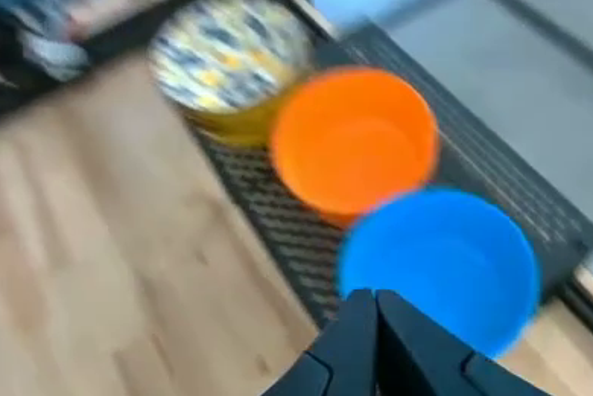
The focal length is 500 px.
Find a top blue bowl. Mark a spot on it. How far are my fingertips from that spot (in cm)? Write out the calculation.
Where the fingertips would meet: at (384, 317), depth ≈ 10.9 cm
Top blue bowl: at (438, 249), depth ≈ 35.1 cm
Forward = object depth - fingertip depth = 35.1 - 10.9 = 24.2 cm
Right of the fingertips ≈ 6.2 cm
Down from the fingertips ≈ -0.7 cm
Total distance = √(forward² + right² + down²) = √(24.2² + 6.2² + (-0.7)²) = 25.0 cm
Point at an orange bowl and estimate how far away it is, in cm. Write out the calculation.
Location: (355, 136)
Opposite edges: (280, 178), (424, 102)
Size in the image = √((424 - 280)² + (178 - 102)²) = 163 px
True size ≈ 12.1 cm
Depth = focal length × true size / size in the image = 500 × 12.1 / 163 = 37.1 cm
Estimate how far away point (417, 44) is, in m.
1.886
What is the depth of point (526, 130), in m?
1.641
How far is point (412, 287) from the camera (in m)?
0.343
